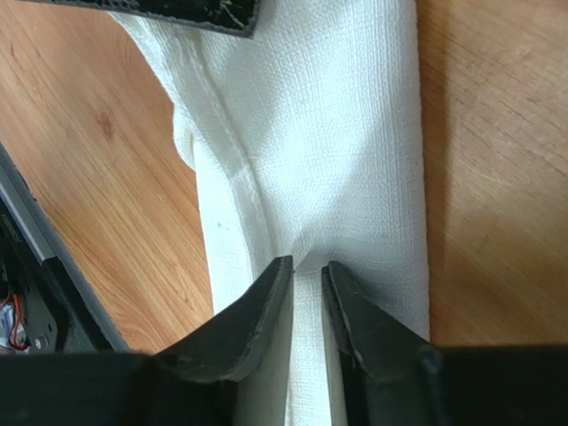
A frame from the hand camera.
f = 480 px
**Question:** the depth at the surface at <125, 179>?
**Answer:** roughly 25.3 centimetres

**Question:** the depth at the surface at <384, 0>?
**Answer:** roughly 12.0 centimetres

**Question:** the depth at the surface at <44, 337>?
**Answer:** roughly 37.1 centimetres

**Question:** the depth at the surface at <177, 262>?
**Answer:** roughly 23.4 centimetres

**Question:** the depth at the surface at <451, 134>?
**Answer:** roughly 12.2 centimetres

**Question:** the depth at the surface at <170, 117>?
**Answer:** roughly 21.3 centimetres

